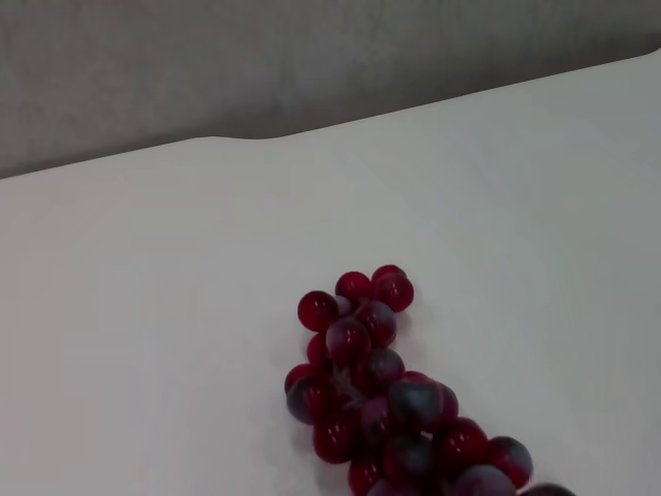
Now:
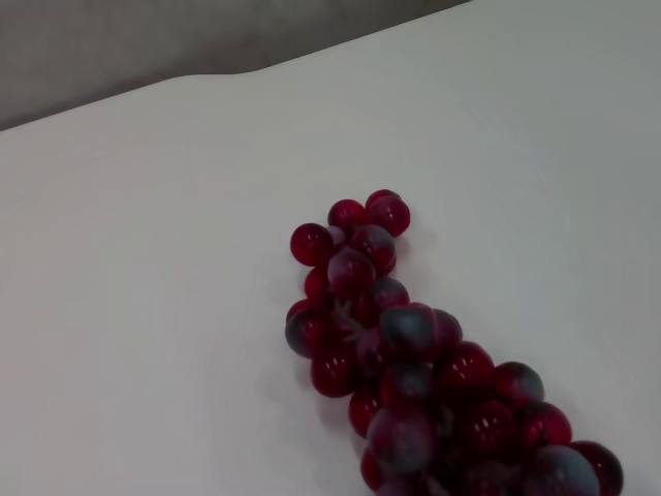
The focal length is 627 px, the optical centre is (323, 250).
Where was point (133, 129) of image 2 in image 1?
[153, 184]
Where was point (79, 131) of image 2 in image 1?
[100, 181]
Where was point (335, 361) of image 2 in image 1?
[337, 428]
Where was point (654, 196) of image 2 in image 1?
[644, 292]
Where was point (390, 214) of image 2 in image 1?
[395, 289]
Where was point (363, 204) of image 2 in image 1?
[369, 277]
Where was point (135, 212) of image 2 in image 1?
[148, 264]
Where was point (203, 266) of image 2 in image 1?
[210, 322]
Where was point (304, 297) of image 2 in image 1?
[306, 361]
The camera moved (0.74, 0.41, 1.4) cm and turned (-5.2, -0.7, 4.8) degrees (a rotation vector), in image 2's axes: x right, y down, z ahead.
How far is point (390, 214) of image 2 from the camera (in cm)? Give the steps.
Same point in image 1: (395, 289)
Lens distortion: small
Without the rotation = (395, 289) rotated by (5.2, 0.7, -4.8) degrees = (403, 226)
Parallax in x = 403 − 390 = 13 px
Pixels from centre = 403 − 323 = 80 px
Depth = (focal length × move right − pixels from centre × move ahead) ÷ parallax = (627 × 0.74 − 80 × 1.4) ÷ 13 = (463.98 − 112) ÷ 13 = 351.98 ÷ 13 = 27.1 cm
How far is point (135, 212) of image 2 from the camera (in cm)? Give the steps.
Same point in image 1: (148, 264)
Lens distortion: small
Without the rotation = (148, 264) rotated by (5.2, 0.7, -4.8) degrees = (155, 221)
Parallax in x = 155 − 135 = 20 px
Pixels from centre = 155 − 323 = -168 px
Depth = (focal length × move right − pixels from centre × move ahead) ÷ parallax = (627 × 0.74 − (-168) × 1.4) ÷ 20 = (463.98 − (-235.2)) ÷ 20 = 699.18 ÷ 20 = 35.0 cm
